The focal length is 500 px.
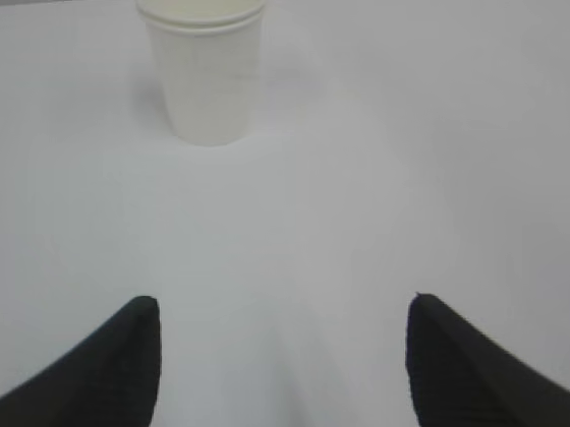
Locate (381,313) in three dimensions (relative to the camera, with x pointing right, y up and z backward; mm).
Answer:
(44, -46, -232)

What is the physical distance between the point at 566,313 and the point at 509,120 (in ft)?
0.52

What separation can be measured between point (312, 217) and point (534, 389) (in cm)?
20.0

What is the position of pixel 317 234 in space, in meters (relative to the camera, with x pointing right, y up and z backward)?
(0.017, -0.011, -0.266)

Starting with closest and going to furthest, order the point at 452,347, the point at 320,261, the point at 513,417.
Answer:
the point at 513,417 → the point at 452,347 → the point at 320,261

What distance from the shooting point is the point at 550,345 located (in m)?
0.22

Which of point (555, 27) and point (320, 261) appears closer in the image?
point (320, 261)

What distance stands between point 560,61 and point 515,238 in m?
0.22

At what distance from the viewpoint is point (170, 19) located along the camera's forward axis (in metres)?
0.26

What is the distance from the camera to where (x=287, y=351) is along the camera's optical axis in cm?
21.6

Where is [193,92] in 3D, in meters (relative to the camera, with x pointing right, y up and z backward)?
(-0.053, 0.071, -0.290)

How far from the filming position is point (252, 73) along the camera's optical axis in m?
0.30

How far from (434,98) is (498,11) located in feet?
0.58

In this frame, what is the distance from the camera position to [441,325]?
0.10m

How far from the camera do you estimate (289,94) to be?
0.36 m

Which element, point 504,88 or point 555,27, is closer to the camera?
point 504,88

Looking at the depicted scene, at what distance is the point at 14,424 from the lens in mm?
68

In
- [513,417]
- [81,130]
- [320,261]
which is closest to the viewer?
[513,417]

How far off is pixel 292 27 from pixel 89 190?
0.24 metres

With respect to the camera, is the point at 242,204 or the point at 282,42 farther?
the point at 282,42

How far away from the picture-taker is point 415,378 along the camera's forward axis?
0.365ft

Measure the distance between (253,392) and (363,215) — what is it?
0.384 ft

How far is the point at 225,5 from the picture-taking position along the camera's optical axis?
11.46 inches
